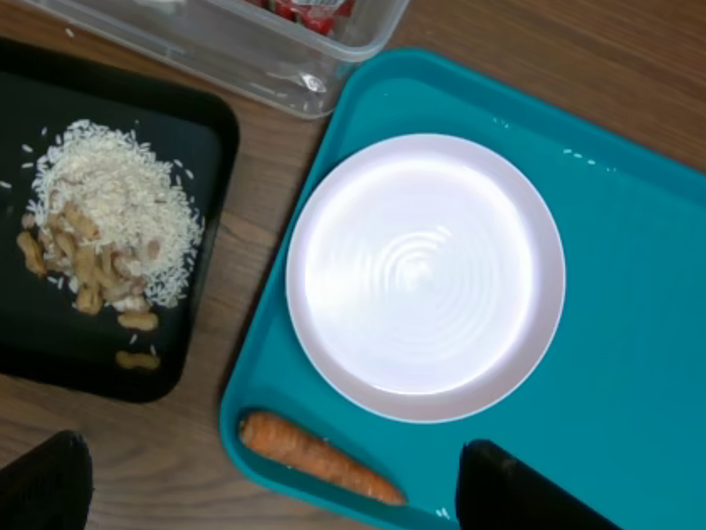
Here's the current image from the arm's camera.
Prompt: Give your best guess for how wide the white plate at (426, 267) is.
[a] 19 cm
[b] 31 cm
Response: [a] 19 cm

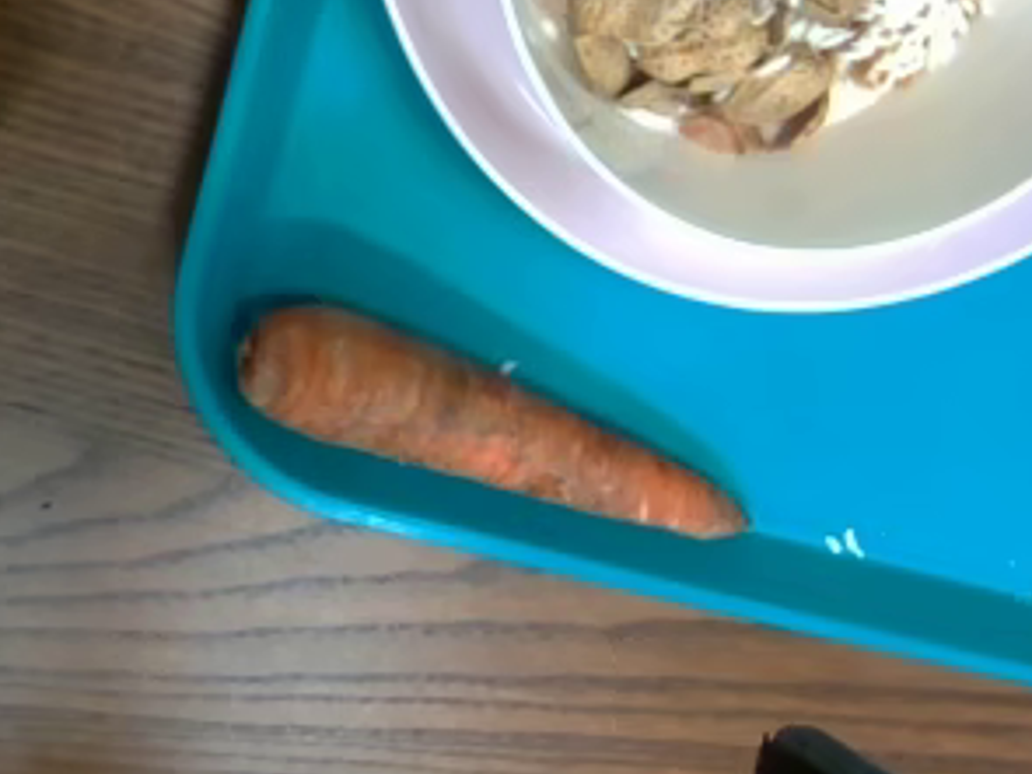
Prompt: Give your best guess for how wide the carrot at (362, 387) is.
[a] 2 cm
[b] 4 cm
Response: [a] 2 cm

